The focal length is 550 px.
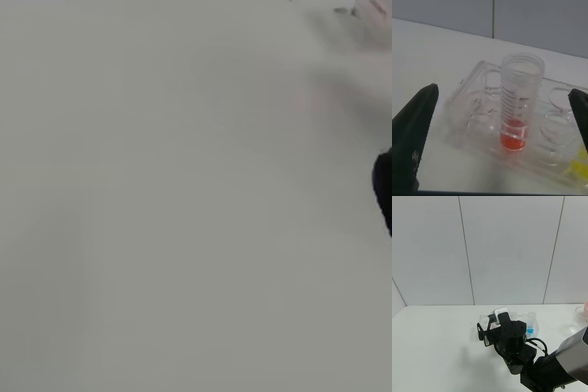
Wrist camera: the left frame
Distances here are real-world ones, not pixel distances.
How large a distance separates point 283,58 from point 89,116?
0.168m

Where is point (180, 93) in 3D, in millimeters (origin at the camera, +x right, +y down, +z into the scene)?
(-12, -75, 397)

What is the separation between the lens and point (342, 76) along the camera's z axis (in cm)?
42.8

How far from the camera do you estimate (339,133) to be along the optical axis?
14.78 inches

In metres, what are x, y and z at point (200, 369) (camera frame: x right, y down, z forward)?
(0.002, 0.076, 0.243)

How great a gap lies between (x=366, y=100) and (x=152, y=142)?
0.161 m

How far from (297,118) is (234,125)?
0.044 metres

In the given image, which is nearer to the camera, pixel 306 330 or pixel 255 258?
pixel 306 330

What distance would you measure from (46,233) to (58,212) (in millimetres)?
17

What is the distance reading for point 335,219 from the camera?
1.041 feet

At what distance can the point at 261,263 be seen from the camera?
0.951 feet

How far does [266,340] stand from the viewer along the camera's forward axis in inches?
10.14

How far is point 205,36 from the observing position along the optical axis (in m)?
0.460

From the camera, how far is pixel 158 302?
0.872 ft

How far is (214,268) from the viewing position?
28.5 cm

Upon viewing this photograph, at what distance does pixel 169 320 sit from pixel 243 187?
10.3cm

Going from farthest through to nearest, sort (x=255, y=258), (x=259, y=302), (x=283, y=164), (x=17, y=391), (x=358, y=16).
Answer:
(x=358, y=16), (x=283, y=164), (x=255, y=258), (x=259, y=302), (x=17, y=391)

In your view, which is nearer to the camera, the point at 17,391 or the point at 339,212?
the point at 17,391

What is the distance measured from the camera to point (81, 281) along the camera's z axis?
270mm

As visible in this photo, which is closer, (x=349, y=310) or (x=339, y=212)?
(x=349, y=310)

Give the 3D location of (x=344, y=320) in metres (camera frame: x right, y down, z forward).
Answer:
(0.068, 0.058, 0.270)

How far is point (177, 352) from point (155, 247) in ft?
0.202

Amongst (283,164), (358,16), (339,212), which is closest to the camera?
(339,212)
